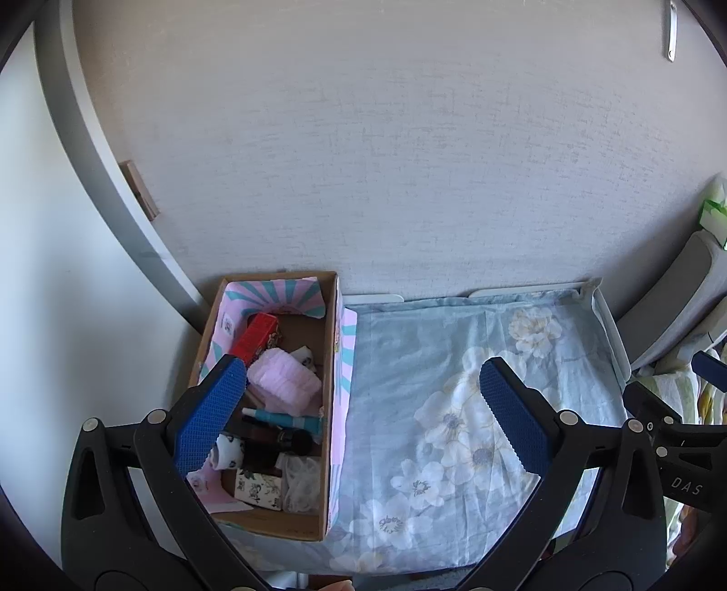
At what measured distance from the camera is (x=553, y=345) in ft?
1.239

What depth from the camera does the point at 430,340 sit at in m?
0.395

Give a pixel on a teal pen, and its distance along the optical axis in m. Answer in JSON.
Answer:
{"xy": [291, 421], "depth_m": 0.308}

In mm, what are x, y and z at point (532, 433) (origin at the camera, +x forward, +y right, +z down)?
(62, 49, 39)

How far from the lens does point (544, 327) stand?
1.301 ft

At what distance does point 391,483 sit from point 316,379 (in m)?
0.165

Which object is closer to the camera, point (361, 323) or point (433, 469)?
point (433, 469)

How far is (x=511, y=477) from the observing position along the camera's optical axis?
0.277 m

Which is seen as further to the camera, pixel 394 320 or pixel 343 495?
pixel 394 320

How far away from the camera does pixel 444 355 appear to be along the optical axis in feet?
1.254

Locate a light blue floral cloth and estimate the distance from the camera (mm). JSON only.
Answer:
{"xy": [459, 409], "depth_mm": 340}

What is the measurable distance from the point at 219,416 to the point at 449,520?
1.115 ft

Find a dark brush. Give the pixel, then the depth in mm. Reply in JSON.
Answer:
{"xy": [273, 438], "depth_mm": 306}

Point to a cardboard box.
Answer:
(331, 346)

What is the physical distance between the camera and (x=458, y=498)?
27.3 centimetres

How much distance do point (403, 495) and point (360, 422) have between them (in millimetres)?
115

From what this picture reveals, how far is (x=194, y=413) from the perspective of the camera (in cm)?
6.6

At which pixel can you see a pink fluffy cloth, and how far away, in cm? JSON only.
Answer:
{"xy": [284, 381], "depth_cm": 32.1}

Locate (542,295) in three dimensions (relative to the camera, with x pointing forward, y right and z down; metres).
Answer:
(0.423, 0.323, -0.004)

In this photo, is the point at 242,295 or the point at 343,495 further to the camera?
the point at 242,295

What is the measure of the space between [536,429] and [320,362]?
361 mm

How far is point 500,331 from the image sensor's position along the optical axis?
1.310 feet

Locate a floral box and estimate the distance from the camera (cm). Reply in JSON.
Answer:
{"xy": [258, 488], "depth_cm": 26.6}
